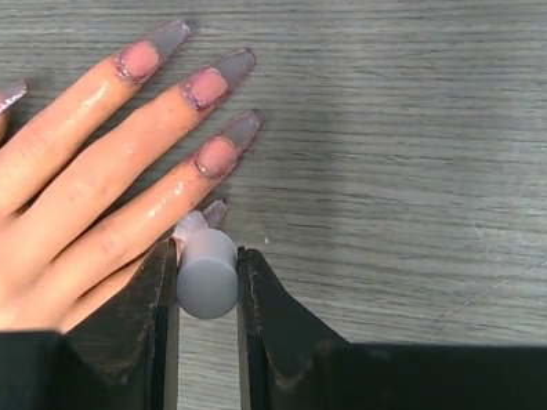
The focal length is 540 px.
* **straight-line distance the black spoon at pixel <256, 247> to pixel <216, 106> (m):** Not in view
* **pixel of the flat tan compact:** Not in this picture
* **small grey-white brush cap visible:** Yes
